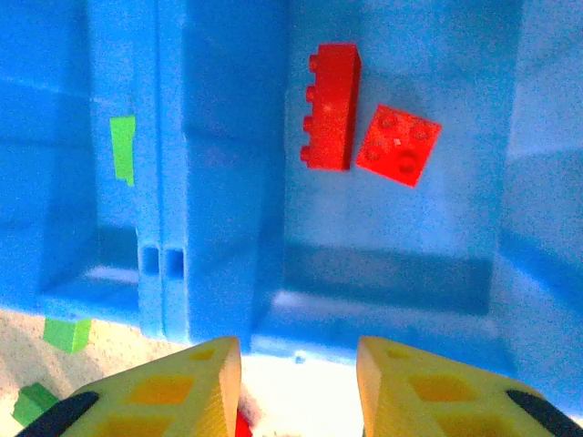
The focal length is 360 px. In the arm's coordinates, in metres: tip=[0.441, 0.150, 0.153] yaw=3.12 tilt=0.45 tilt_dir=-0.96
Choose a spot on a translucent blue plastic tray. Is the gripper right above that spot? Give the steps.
Translucent blue plastic tray: at (219, 182)
Spot straight below the gripper: (356, 256)
Gap right in the image ~ -0.046 m
Gap up in the image ~ 0.046 m
Image right, in the arm's axes = (cos(yaw), sin(yaw)) = (cos(3.12), sin(3.12)) = (-1.000, 0.022)
Image up, in the arm's axes = (-sin(yaw), cos(yaw)) = (-0.022, -1.000)
Move = gap right * image right + gap up * image up = -0.046 * (-1.000, 0.022) + 0.046 * (-0.022, -1.000) = (0.045, -0.047) m
Goal = tip + move = (0.441, 0.150) + (0.045, -0.047) = (0.486, 0.103) m
Length of the move = sqrt(0.045**2 + (-0.047)**2) = 0.065 m
Lined up (within 0.02 m)? 0.065 >= 0.02, so no
